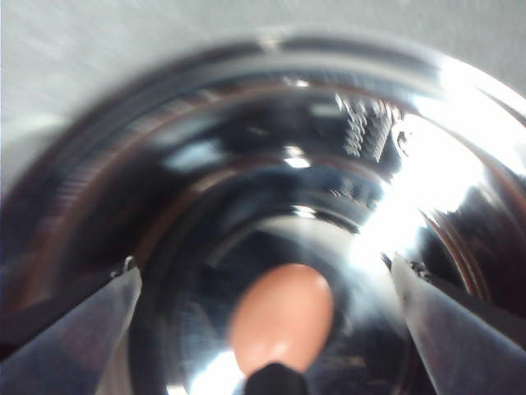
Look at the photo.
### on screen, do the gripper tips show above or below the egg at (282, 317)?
above

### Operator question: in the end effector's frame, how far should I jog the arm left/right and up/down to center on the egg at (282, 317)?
0.006 m to the right, 0.034 m down

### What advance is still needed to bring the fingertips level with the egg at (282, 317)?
around 0.015 m

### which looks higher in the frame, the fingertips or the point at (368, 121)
the point at (368, 121)

